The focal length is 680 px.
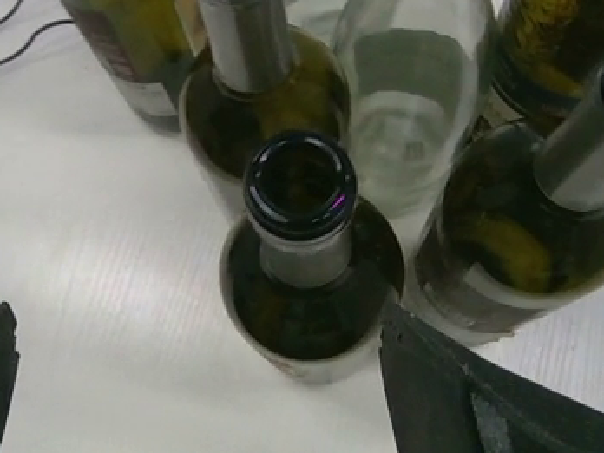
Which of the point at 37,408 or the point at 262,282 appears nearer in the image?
the point at 262,282

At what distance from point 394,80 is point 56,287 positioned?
0.921 feet

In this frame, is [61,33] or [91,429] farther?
[61,33]

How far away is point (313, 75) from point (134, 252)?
247mm

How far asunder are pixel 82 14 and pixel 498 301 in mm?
246

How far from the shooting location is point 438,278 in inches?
12.75

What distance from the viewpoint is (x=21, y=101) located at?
503 mm

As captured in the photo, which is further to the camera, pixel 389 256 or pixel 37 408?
pixel 37 408

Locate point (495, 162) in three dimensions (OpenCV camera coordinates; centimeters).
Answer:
(7.1, -2.4, 26.1)

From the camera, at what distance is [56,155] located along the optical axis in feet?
1.607

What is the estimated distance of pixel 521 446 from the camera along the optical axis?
86 mm

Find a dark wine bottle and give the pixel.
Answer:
(304, 262)

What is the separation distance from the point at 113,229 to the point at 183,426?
0.473 feet

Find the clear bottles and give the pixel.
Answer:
[412,28]

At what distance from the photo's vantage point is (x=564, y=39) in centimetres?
29.8

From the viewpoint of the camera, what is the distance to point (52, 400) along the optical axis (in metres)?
0.442

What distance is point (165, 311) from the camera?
17.93 inches

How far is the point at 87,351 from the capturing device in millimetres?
450

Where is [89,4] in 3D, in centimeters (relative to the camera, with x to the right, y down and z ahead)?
(-10.7, -11.2, 33.3)
